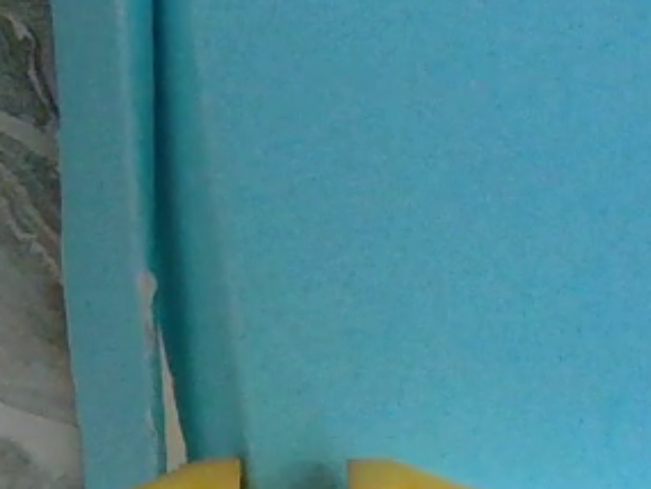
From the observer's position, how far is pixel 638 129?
12.0cm

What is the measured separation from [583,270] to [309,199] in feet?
0.129

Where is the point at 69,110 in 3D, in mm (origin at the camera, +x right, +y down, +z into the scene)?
(-31, -16, 106)

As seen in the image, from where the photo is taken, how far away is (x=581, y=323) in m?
0.114

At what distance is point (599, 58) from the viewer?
11.8 cm

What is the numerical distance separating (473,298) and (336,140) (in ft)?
0.081

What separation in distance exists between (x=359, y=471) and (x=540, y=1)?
0.063 meters

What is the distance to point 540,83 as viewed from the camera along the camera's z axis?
0.370 feet

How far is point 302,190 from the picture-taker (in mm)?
96

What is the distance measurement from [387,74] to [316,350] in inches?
1.27

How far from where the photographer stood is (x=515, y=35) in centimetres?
11.1

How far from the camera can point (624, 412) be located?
117 millimetres

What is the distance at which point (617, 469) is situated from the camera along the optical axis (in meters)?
0.116

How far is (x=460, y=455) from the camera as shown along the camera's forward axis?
10.4cm

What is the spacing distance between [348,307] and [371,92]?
0.95 inches

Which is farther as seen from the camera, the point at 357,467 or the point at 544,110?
the point at 544,110

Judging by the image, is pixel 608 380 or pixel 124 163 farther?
pixel 608 380

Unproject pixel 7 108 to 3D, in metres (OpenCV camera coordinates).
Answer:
(-0.041, -0.017, 0.112)

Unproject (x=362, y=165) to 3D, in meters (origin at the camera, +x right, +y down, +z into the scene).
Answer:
(0.004, -0.009, 0.100)

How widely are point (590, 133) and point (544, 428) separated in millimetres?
37
